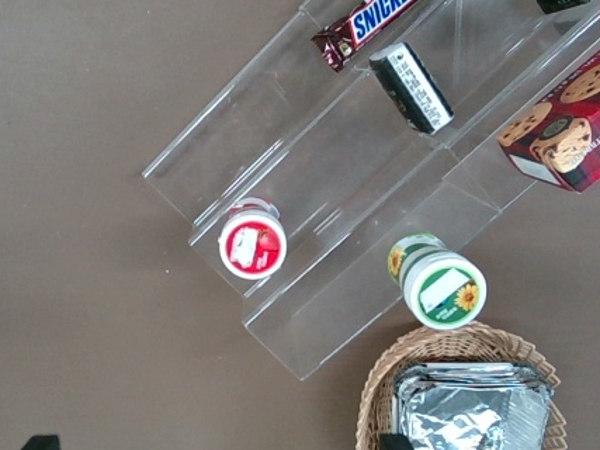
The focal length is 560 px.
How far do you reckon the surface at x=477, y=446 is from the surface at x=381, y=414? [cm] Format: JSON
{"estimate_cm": 10.2}
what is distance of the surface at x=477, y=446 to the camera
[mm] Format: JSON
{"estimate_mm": 601}
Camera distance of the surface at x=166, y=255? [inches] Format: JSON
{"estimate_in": 23.3}
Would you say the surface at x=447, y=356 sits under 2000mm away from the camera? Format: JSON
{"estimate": true}
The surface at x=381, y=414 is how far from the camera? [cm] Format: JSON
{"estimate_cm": 63.2}
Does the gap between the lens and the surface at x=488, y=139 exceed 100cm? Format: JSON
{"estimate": false}
